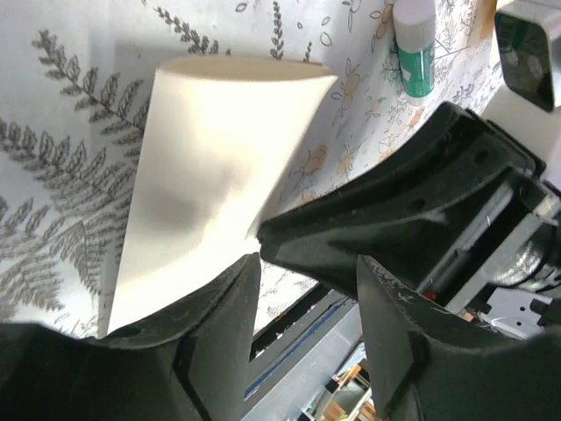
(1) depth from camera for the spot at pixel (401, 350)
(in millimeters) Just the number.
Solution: 69
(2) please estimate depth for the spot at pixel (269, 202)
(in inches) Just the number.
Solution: 7.7
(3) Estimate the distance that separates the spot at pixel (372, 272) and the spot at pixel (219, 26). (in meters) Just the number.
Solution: 0.089
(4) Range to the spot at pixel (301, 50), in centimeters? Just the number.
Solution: 14.8
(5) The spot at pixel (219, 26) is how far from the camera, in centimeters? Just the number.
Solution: 11.5
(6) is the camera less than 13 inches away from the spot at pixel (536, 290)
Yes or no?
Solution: yes
